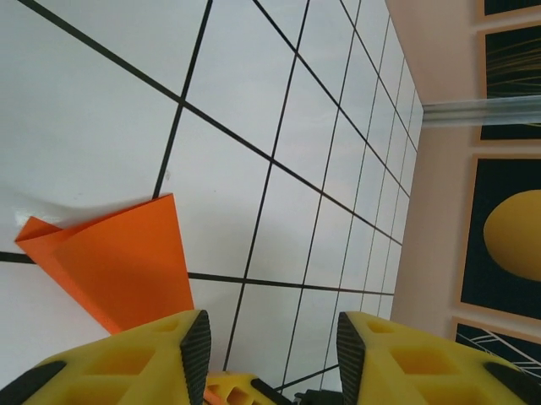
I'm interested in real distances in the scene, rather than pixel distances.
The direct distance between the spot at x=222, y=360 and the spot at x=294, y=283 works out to 107 mm.
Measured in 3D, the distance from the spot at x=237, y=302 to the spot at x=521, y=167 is 692 mm.
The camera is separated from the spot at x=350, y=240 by 441 mm.
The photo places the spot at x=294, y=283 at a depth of 329 mm.
